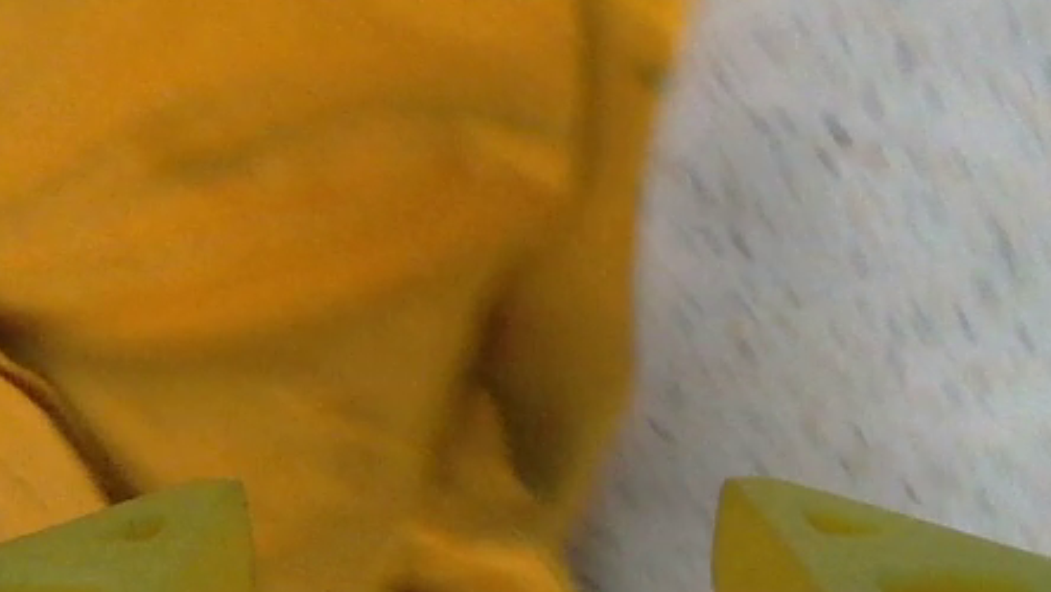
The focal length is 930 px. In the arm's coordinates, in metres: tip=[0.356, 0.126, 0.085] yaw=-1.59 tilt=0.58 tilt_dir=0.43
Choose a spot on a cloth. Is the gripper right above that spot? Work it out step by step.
Cloth: pixel (230, 148)
Going straight down, the gripper lands at: (589, 403)
Offset right in the picture ≈ -0.063 m
Offset up in the picture ≈ 0.045 m
Picture right, in the arm's axes = (cos(yaw), sin(yaw)) = (cos(-1.59), sin(-1.59)) = (-0.019, -1.000)
Picture up, in the arm's axes = (-sin(yaw), cos(yaw)) = (1.000, -0.019)
Move = offset right × picture right + offset up × picture up = -0.063 × (-0.019, -1.000) + 0.045 × (1.000, -0.019) = (0.046, 0.062) m
New position = tip + move = (0.356, 0.126) + (0.046, 0.062) = (0.402, 0.188) m
Distance to move = √(0.046² + 0.062²) = 0.077 m
Lined up (within 0.02 m)? 0.077 ≥ 0.02, so no
